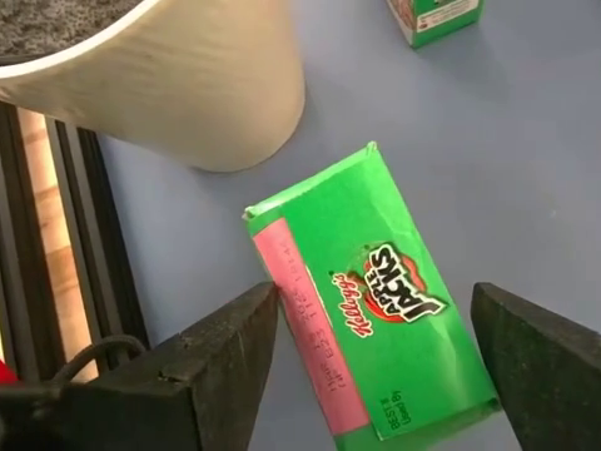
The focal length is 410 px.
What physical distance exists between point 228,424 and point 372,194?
0.063 metres

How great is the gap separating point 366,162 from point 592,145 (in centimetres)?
17.2

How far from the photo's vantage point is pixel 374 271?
4.03 inches

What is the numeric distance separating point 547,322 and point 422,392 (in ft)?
0.108

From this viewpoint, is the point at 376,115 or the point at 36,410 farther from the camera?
the point at 376,115

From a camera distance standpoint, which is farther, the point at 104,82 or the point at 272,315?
the point at 104,82

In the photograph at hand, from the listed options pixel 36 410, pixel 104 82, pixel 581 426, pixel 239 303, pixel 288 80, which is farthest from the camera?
pixel 288 80

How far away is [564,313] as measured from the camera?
0.194 meters

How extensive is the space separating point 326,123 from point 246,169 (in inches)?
2.21

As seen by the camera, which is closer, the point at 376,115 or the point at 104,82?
the point at 104,82

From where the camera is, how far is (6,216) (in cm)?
26.4

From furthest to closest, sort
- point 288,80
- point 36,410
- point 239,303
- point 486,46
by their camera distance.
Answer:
point 486,46 > point 288,80 > point 239,303 > point 36,410

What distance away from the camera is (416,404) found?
92mm

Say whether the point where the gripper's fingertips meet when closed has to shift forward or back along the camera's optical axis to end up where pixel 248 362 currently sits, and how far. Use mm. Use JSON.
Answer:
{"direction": "back", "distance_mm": 25}

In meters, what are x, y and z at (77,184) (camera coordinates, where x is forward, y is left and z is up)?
(0.261, 0.136, 0.025)

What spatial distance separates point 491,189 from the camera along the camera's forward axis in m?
0.213

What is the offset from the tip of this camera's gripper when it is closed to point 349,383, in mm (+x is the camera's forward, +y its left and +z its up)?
(-10, 8, -19)

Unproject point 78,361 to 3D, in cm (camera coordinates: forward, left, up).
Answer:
(23.2, 12.1, -7.4)

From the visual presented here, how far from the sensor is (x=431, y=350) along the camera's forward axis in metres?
0.093

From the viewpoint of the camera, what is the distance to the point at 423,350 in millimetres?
94

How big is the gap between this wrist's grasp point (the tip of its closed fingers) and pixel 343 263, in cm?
1.4

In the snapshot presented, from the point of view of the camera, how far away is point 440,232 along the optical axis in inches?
8.51

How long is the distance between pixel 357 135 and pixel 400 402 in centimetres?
17.3

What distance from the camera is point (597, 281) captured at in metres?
0.192

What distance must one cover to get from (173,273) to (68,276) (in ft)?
0.206

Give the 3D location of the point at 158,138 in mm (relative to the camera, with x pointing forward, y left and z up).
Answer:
(178, 59, 37)

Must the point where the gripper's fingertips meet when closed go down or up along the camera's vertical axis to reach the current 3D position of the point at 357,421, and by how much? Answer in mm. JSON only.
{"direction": "down", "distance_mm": 27}
